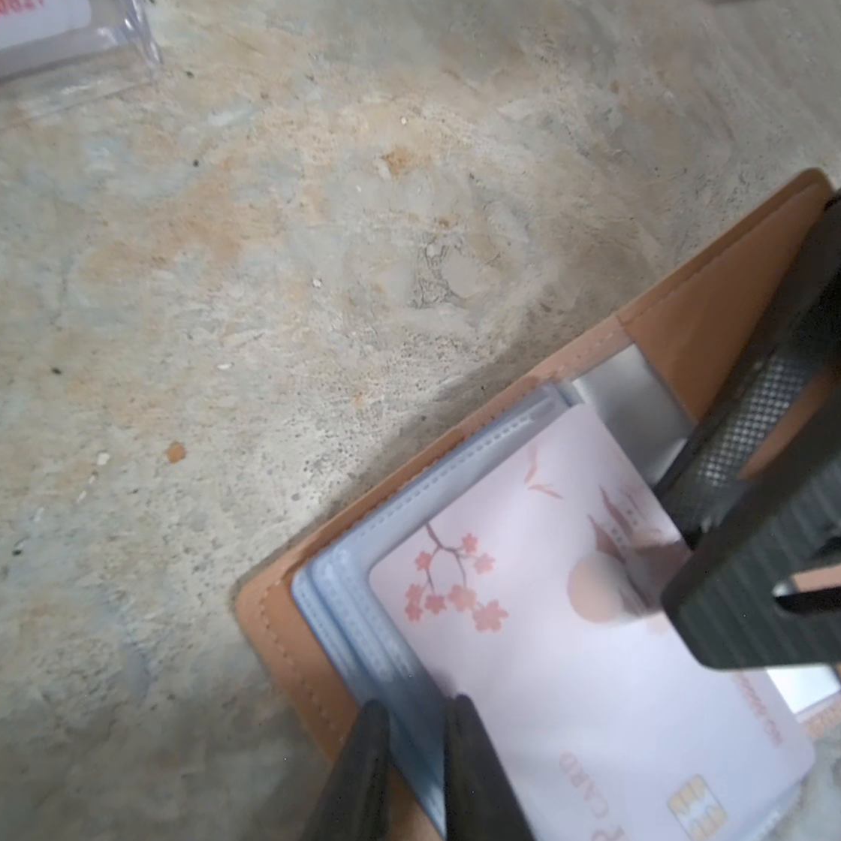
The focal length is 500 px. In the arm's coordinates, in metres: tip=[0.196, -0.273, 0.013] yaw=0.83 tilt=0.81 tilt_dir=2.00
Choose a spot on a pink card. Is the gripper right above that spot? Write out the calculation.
Pink card: at (538, 659)
Spot straight below the gripper: (417, 714)
Offset right in the picture ~ 0.020 m
Offset up in the picture ~ 0.009 m
Picture right, in the arm's axes = (cos(yaw), sin(yaw)) = (cos(0.83), sin(0.83)) = (0.675, 0.738)
Picture up, in the arm's axes = (-sin(yaw), cos(yaw)) = (-0.738, 0.675)
Move = offset right * picture right + offset up * picture up = 0.020 * (0.675, 0.738) + 0.009 * (-0.738, 0.675) = (0.007, 0.021) m
New position = tip + move = (0.196, -0.273) + (0.007, 0.021) = (0.203, -0.252) m
Distance to move = sqrt(0.007**2 + 0.021**2) = 0.022 m
Lined up (within 0.02 m)? 0.022 >= 0.02, so no
